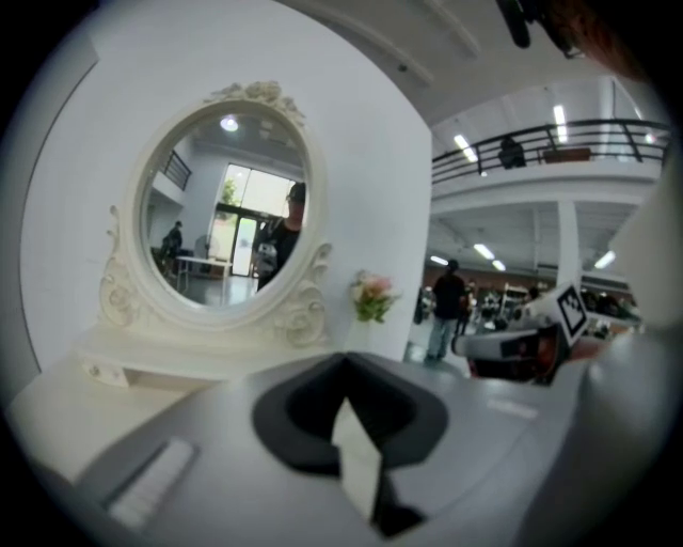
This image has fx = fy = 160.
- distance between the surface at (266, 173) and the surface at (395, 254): 534 millimetres
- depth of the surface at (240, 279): 382 millimetres
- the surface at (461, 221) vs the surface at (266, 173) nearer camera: The surface at (266, 173)
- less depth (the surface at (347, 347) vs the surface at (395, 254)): The surface at (347, 347)
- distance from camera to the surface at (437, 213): 2579 millimetres
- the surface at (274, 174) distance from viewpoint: 391 millimetres
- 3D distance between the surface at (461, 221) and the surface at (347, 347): 3668 millimetres
